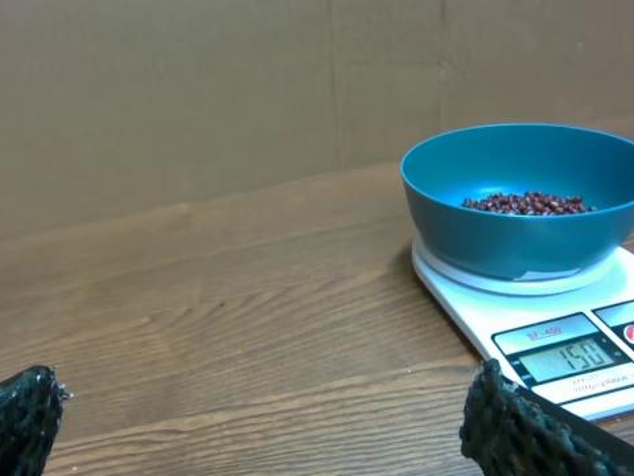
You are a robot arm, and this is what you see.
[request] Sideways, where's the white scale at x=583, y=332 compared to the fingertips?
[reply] Right by 0.204 m
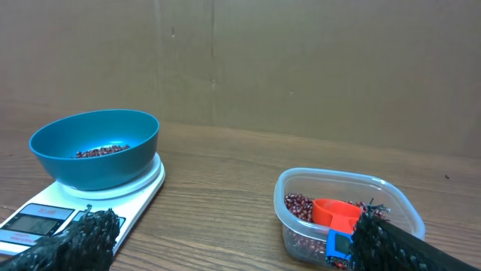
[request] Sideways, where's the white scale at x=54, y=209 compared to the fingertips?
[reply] Left by 0.244 m
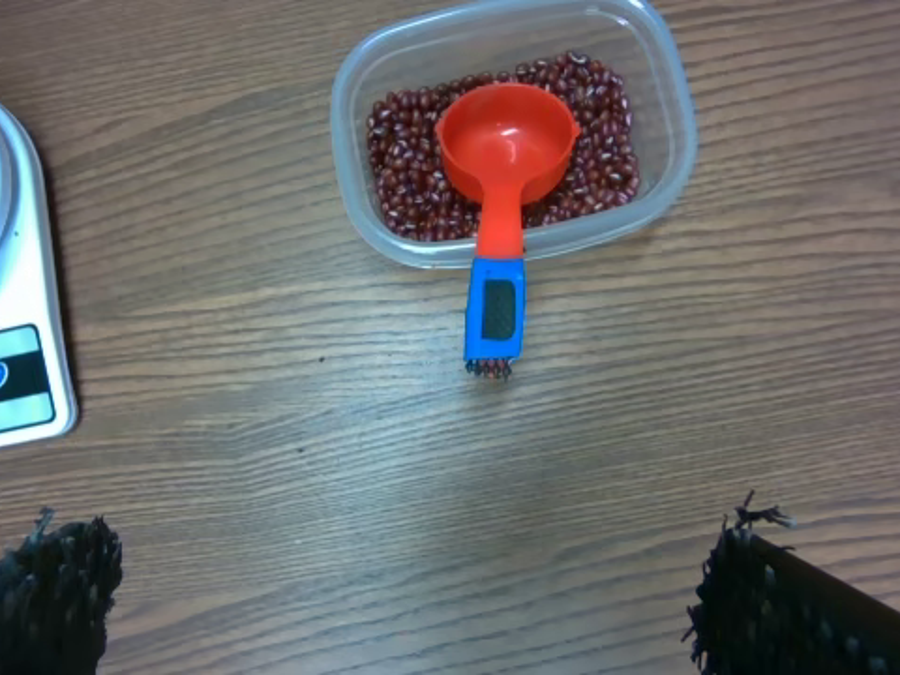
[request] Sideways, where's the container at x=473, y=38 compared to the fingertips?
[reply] Right by 0.025 m
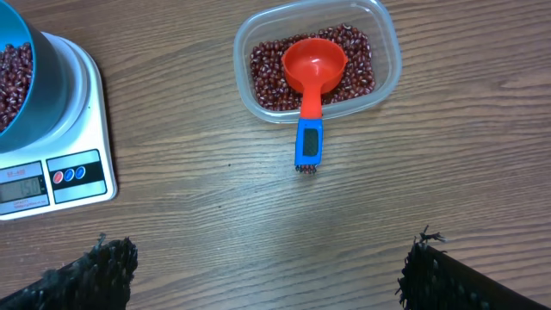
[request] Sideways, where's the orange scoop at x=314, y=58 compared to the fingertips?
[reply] Right by 0.045 m
